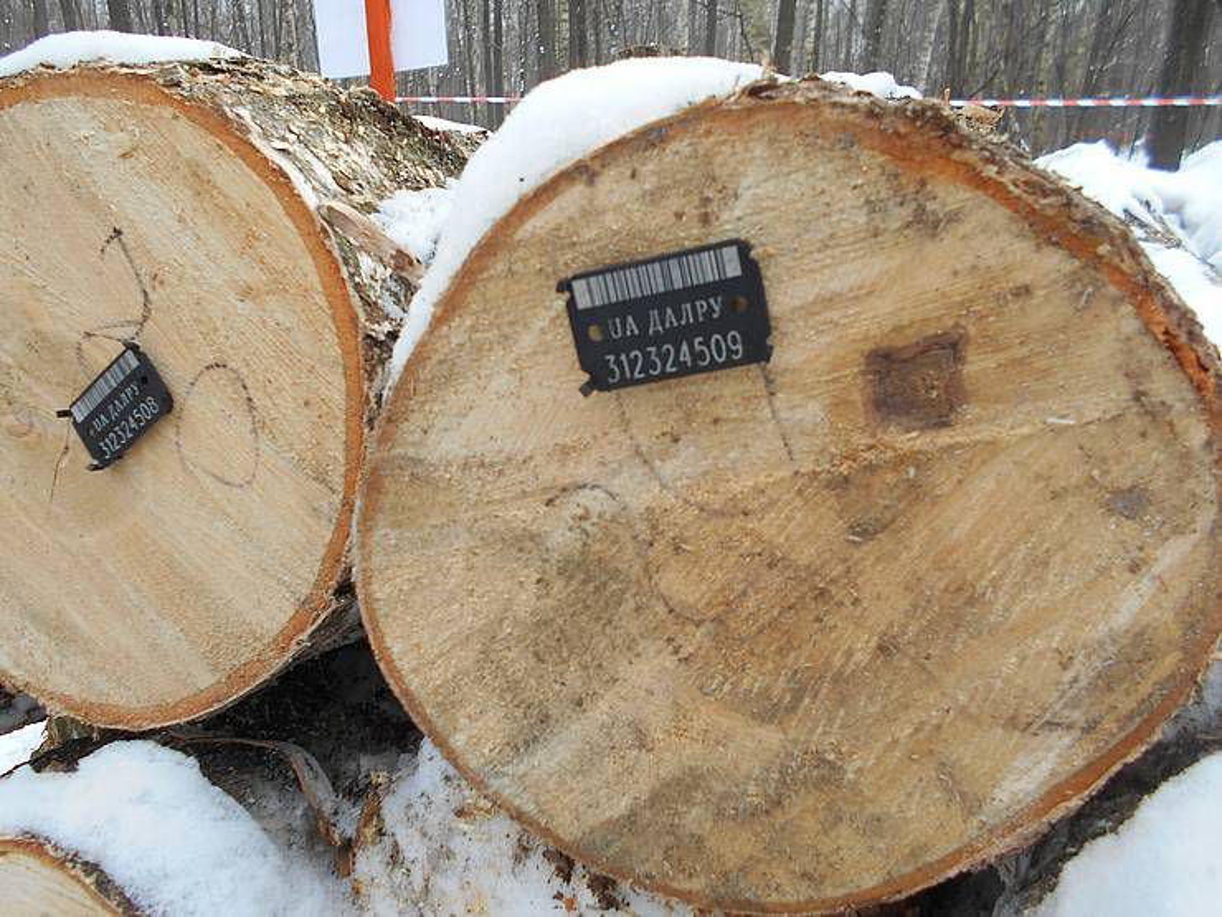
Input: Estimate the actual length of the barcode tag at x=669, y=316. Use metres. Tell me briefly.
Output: Roughly 0.078 metres.
